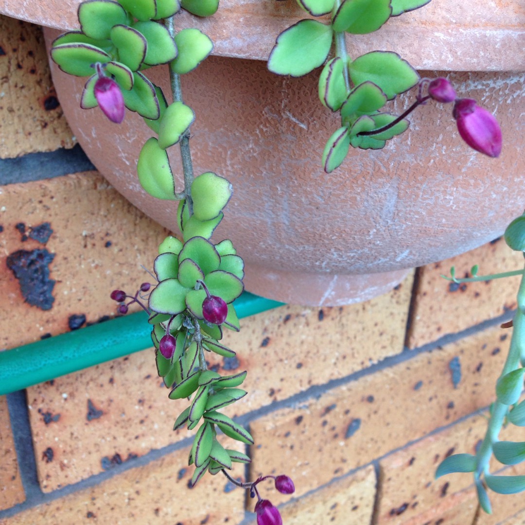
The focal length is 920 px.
Between the dark speckle on brick at x=33, y=276 and the green leaf at x=384, y=72, the nearer to the camera turns out to be the green leaf.
Measured point to point, the magenta flower bud at x=478, y=127 and the pot base at x=320, y=286 are 0.21 metres apart.
Lengthwise, the magenta flower bud at x=478, y=127 comes in at around 0.02 metres.
Between the orange brick at x=151, y=408 and the magenta flower bud at x=478, y=127, the one that comes first in depth is the magenta flower bud.
Along its longest axis, the dark speckle on brick at x=33, y=276 measures 0.04 metres.
